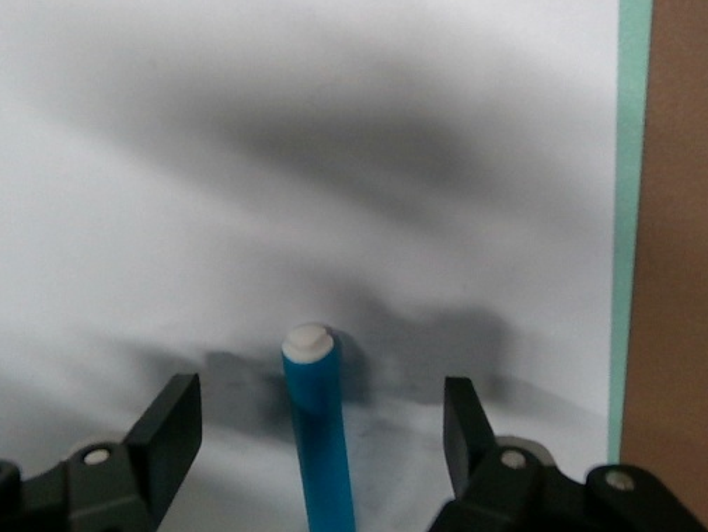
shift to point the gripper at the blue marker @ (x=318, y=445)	2 millimeters to the left / 14 millimeters down
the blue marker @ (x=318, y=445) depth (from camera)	164 millimeters
